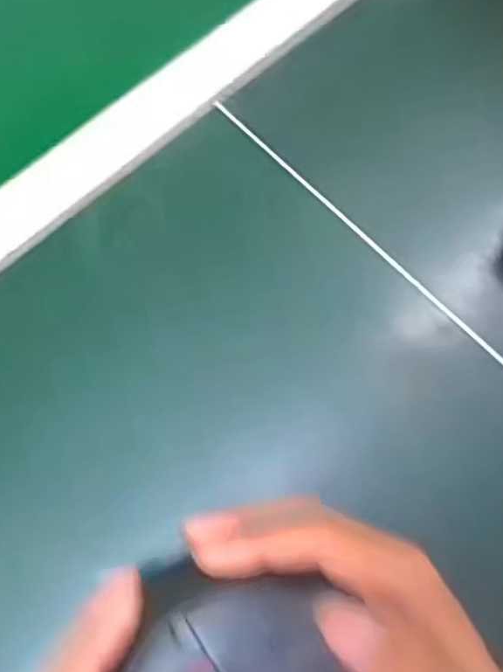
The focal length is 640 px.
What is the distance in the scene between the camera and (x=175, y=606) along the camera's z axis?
253mm

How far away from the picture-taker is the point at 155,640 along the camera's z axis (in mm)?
245

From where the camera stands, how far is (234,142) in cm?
40.5

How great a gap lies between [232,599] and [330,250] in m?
0.219

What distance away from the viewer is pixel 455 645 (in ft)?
0.795

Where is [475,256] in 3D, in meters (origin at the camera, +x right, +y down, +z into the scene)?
(0.156, -0.056, 0.455)

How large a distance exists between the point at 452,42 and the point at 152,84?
0.211 metres

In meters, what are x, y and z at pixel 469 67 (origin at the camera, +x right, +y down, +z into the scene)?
(0.150, -0.187, 0.450)

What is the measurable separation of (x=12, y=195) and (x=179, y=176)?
103 mm

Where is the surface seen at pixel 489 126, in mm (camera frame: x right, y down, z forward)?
(165, -147, 452)

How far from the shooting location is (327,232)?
397 millimetres

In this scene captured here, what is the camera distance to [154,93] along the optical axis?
413mm

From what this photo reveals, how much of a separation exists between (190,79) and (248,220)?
104mm

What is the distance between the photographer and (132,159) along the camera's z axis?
15.65 inches

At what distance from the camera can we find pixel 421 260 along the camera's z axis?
469mm

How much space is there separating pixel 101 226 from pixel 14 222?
52mm

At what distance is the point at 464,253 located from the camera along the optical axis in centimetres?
45.6
